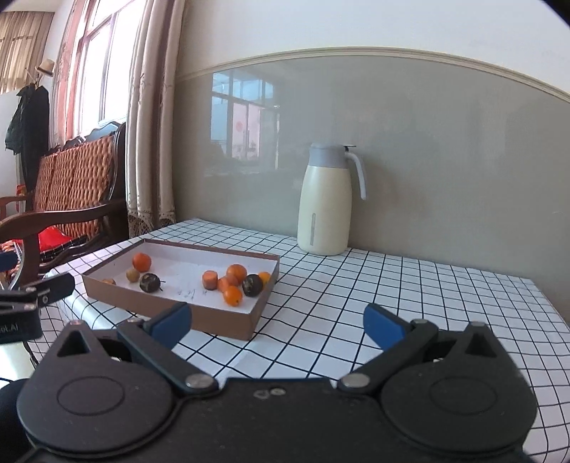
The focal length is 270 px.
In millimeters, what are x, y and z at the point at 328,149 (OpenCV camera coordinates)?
(113, -219, 586)

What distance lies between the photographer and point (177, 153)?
36.51 inches

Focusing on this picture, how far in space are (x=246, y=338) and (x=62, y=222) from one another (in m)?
0.805

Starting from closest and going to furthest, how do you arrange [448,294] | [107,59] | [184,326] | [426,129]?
[184,326] < [448,294] < [426,129] < [107,59]

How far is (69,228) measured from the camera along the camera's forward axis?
1.071 metres

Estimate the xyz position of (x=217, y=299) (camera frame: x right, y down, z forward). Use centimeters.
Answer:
(-10.7, 9.6, 44.1)

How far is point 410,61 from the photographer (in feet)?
1.696

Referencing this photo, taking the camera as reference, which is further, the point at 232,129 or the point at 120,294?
the point at 232,129

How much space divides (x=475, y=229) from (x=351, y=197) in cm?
35.7

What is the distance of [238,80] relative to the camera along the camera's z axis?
0.745 m

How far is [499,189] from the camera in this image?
505mm

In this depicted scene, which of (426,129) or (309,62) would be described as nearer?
(426,129)

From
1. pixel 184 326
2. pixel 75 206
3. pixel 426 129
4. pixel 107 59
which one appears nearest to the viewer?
pixel 184 326

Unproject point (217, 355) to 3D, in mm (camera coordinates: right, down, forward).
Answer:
(-80, 145, 317)

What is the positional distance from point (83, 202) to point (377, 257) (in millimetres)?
1263

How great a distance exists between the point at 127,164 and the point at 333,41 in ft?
2.686

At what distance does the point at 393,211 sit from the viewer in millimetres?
657

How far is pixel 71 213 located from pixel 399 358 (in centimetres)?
101.5

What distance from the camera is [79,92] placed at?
55.65 inches

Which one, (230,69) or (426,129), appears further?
(230,69)

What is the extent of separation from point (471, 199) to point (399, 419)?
2.333 feet

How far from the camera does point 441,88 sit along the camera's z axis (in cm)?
50.5

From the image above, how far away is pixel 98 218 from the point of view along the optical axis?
0.841 meters
